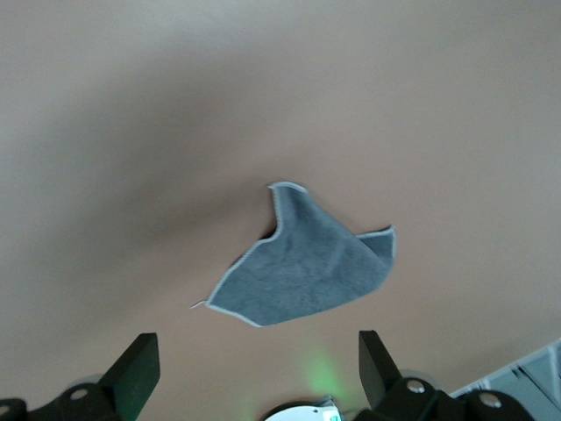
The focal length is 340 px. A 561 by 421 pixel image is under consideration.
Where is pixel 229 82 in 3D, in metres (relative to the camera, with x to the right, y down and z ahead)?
(-0.054, -0.130, 0.341)

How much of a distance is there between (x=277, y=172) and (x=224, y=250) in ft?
0.41

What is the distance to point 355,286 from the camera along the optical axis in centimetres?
49.0

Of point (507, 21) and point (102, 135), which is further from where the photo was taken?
point (507, 21)

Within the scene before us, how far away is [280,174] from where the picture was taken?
403 millimetres

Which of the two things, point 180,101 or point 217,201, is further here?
point 217,201

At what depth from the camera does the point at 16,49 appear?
0.963 feet

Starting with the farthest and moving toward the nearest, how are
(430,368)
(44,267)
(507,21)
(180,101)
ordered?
1. (430,368)
2. (44,267)
3. (507,21)
4. (180,101)

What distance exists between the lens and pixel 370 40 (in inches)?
13.66

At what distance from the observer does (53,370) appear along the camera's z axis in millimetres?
479

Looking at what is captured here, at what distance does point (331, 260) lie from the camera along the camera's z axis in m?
0.46

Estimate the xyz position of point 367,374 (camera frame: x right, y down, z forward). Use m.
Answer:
(0.034, 0.064, 0.133)

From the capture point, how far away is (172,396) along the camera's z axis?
55.5 cm

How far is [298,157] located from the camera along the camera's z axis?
39.7 centimetres

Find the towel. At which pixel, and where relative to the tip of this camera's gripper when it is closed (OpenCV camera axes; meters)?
[302,262], offset (0.038, 0.009, 0.298)

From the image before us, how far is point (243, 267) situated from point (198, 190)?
123 mm

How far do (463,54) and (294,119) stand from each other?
201 mm

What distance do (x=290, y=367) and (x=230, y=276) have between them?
0.761ft
